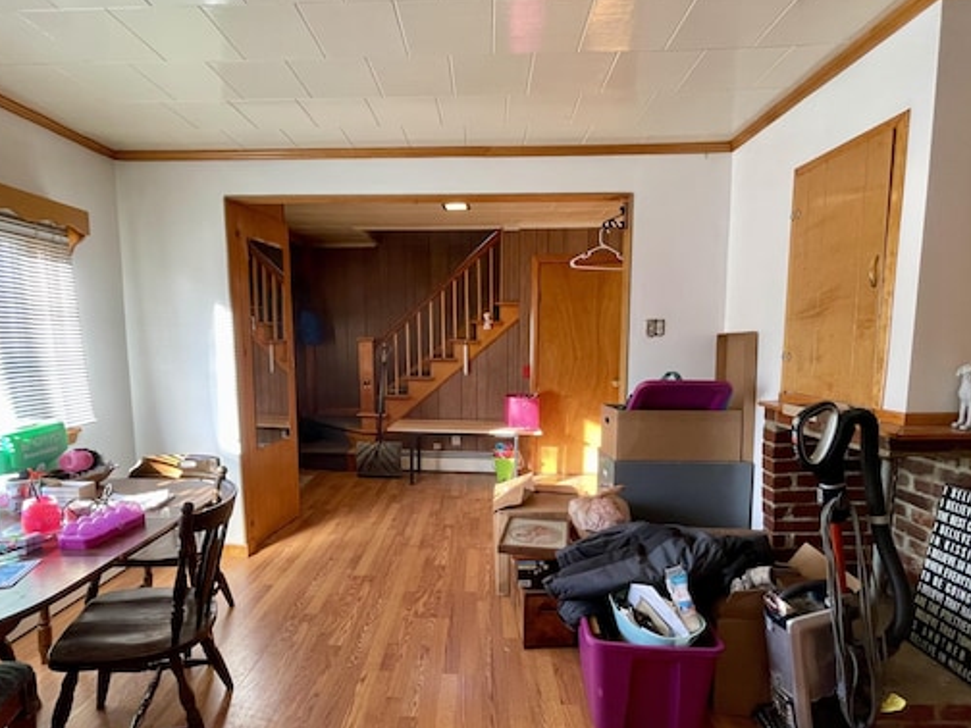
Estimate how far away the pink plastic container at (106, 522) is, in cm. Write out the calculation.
Endpoints: (58, 544), (141, 507)
Real size ~ 27.5 cm
Size in the image = sqrt((141 - 58)**2 + (544 - 507)**2) = 91 px
Focal length ~ 540 px
Distance = focal length * real size / size in the image = 540 * 27.5 / 91 = 163.2 cm
